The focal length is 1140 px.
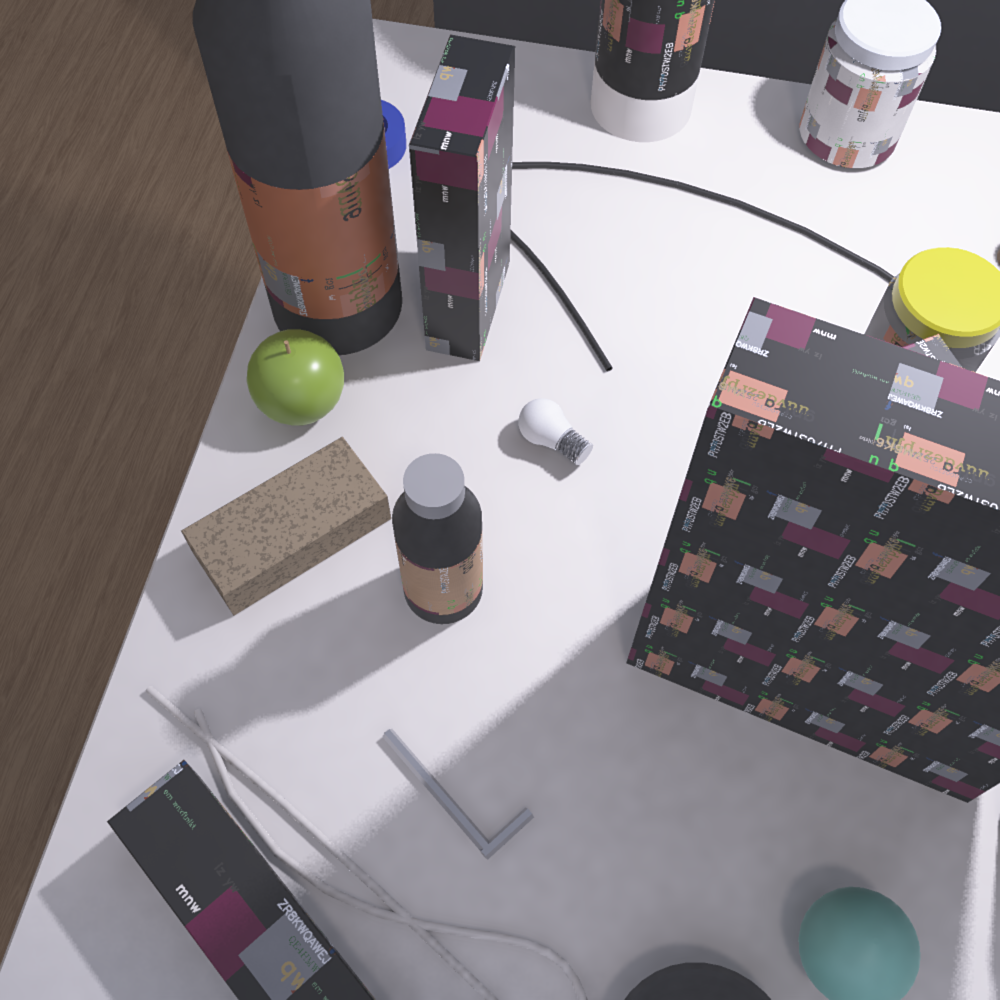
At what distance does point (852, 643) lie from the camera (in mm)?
516

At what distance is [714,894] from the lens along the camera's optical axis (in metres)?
0.595

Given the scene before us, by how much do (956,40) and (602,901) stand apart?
36.27 inches

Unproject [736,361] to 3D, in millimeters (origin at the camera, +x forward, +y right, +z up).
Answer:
(418, 87, 51)

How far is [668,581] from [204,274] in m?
1.339

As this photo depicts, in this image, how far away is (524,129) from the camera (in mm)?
844

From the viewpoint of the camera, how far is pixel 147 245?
1738mm

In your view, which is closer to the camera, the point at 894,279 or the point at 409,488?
the point at 409,488

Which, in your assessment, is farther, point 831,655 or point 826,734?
point 826,734

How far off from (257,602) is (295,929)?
0.194 m

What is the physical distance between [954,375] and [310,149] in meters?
0.342

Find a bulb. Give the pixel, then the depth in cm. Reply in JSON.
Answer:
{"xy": [552, 430], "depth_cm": 69.7}

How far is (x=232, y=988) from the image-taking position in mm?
537

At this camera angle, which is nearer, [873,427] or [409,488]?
[873,427]

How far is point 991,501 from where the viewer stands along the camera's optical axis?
39.2 centimetres

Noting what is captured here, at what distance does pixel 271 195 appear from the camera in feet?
2.033

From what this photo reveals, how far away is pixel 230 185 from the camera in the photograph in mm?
1795

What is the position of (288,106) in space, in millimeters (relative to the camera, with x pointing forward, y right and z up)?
(561, -104, 193)
